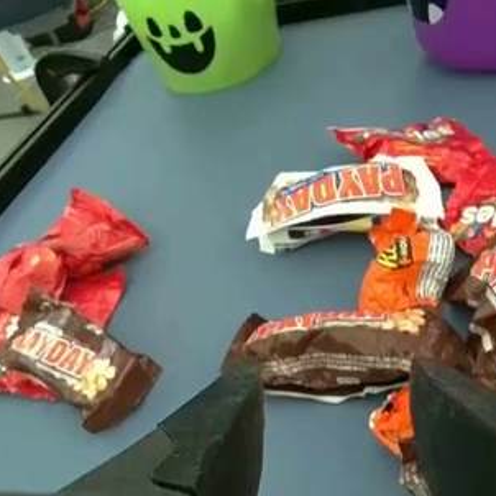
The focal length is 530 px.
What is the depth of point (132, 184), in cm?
37.3
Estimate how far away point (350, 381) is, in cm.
20.4
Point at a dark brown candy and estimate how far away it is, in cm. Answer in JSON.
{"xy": [59, 349], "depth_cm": 24.9}
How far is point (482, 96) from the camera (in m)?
0.340
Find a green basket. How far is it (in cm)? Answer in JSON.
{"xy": [209, 38], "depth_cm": 41.0}
